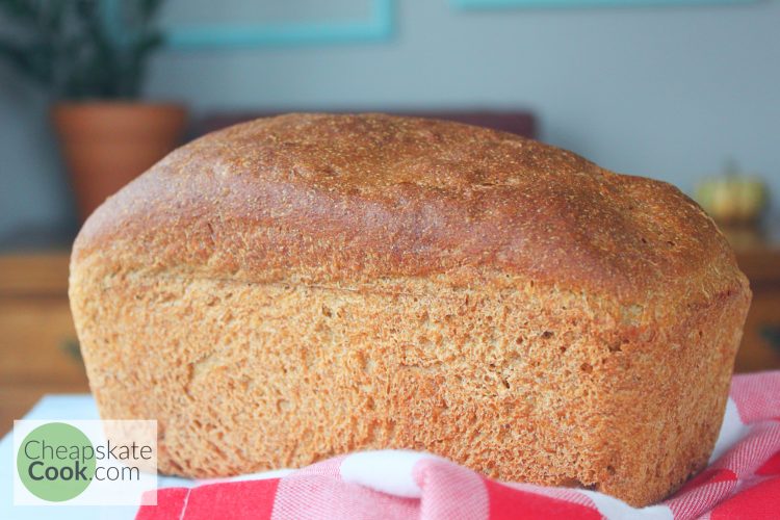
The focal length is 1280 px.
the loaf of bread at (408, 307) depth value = 0.470 m.
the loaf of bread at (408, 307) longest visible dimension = 0.249 m.
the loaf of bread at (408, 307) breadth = 0.123 m.
